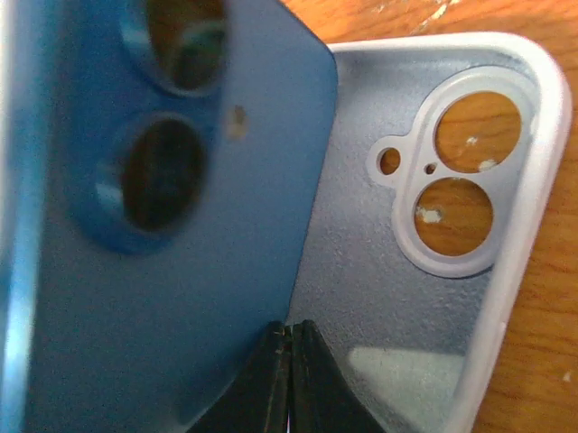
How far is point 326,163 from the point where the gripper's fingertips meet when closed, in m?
0.048

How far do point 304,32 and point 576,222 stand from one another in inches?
2.42

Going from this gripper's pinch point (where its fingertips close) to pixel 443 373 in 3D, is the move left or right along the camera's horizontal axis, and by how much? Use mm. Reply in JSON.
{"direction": "right", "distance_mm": 32}

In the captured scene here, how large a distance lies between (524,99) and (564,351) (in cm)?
4.6

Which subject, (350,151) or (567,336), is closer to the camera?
(567,336)

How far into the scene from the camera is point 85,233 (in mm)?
45

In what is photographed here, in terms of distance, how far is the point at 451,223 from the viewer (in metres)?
0.075

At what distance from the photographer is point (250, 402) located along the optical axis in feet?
0.182

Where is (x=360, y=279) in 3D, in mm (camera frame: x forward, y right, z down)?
(90, 18, 16)

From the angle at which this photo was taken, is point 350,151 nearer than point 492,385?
No

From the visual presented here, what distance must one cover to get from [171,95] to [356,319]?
69 mm

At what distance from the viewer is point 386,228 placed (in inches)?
3.36

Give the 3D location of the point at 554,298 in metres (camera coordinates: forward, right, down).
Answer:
(0.062, 0.047, 0.015)

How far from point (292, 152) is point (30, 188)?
0.052m

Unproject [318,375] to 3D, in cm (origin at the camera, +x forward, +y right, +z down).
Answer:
(6.4, 0.5, 2.9)

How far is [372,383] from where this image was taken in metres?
0.087

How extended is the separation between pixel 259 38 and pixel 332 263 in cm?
5.9

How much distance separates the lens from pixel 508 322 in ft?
0.220

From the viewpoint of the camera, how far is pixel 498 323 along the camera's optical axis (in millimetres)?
67

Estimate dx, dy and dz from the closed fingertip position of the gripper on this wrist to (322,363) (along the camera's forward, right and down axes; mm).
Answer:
(-27, 5, -4)

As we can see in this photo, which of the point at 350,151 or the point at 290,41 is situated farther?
the point at 350,151

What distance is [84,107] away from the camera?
0.134 feet

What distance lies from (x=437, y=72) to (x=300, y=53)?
1.21 inches

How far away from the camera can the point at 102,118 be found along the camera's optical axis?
0.043m
